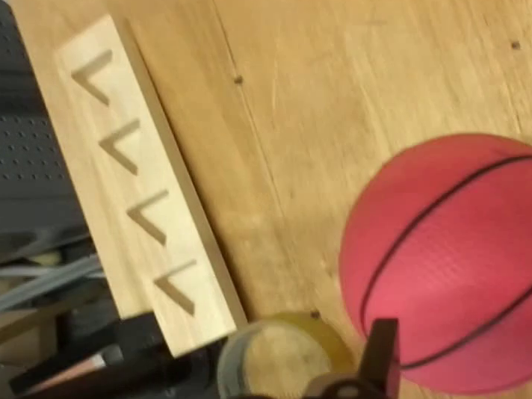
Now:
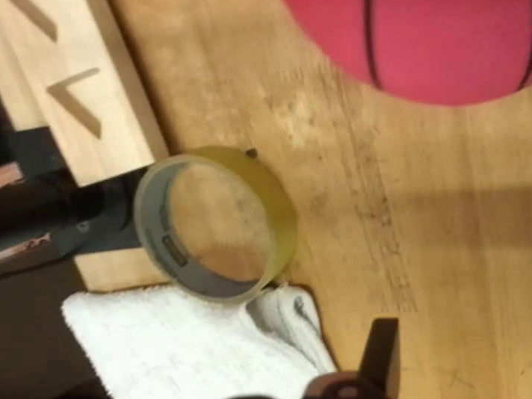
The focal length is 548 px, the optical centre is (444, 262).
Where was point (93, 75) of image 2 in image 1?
[191, 266]
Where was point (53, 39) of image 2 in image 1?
[162, 243]
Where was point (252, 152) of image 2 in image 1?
[315, 314]
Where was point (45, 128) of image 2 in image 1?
[149, 313]
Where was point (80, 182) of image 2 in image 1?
[174, 353]
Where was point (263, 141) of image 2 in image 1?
[324, 303]
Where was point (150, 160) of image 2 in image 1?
[233, 327]
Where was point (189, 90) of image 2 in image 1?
[264, 269]
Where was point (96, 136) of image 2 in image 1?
[190, 314]
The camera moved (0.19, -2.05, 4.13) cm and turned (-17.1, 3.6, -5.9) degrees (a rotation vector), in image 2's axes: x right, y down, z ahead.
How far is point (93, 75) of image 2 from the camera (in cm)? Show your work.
Same point in image 1: (191, 266)
Lens distortion: small
With the camera's turn undone = (191, 266) rotated by (17.1, -3.6, 5.9) degrees = (143, 64)
Shift in x = 143 - 93 = 50 px
Pixels from centre = 143 - 444 = -301 px
Depth = (focal length * move right - pixels from centre * move ahead) / shift = (548 * 0.19 - (-301) * 4.13) / 50 = (104.12 - (-1243.13)) / 50 = 1347.25 / 50 = 26.9 cm
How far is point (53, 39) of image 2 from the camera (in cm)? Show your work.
Same point in image 1: (162, 243)
Lens distortion: small
With the camera's turn undone = (162, 243) rotated by (17.1, -3.6, 5.9) degrees = (109, 34)
Shift in x = 109 - 53 = 56 px
Pixels from centre = 109 - 444 = -335 px
Depth = (focal length * move right - pixels from centre * move ahead) / shift = (548 * 0.19 - (-335) * 4.13) / 56 = (104.12 - (-1383.55)) / 56 = 1487.67 / 56 = 26.6 cm
